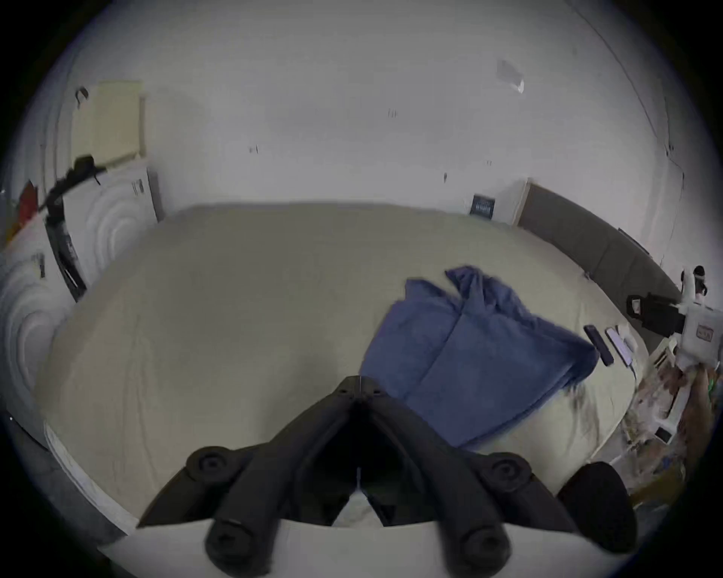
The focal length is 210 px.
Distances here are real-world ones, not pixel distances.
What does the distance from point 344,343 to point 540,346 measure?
371mm

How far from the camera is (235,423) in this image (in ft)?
0.64

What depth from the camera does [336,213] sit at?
794 millimetres

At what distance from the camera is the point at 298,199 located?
3.203ft

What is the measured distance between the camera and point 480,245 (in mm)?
697

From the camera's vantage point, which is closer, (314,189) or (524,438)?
(524,438)

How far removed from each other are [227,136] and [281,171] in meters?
0.35

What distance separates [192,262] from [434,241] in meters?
0.72

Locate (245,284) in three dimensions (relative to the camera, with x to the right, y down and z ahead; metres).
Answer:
(-0.237, -0.012, 0.394)

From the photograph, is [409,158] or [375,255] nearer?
[375,255]

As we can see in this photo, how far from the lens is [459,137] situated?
0.86 metres

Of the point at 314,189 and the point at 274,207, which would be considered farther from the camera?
the point at 314,189

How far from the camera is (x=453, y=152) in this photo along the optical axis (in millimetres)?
909

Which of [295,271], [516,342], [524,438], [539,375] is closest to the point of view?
[524,438]

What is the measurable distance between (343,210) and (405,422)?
863mm

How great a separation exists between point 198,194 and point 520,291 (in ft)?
4.77

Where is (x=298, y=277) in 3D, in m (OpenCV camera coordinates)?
(-0.132, -0.025, 0.429)

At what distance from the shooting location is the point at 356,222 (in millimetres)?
727

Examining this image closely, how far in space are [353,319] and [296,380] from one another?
0.14 m

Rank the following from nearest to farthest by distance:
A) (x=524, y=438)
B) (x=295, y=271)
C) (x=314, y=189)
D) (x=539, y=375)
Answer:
(x=524, y=438), (x=539, y=375), (x=295, y=271), (x=314, y=189)

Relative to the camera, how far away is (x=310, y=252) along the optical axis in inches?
20.47

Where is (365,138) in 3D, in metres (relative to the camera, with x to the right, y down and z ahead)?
(0.016, -0.708, 0.838)

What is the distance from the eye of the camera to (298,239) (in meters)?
0.57
